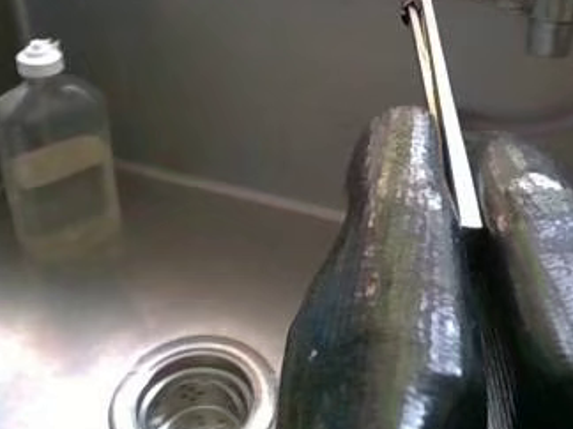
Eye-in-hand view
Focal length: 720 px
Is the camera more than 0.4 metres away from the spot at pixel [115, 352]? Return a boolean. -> True
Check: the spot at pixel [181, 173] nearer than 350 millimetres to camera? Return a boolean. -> False
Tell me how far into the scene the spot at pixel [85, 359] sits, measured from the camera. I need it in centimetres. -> 51.9 centimetres.
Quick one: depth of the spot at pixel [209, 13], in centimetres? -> 55.0 centimetres.
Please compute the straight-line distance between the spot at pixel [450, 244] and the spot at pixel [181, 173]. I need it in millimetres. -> 602 millimetres.
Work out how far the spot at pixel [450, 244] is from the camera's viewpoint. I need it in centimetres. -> 6.6 centimetres.
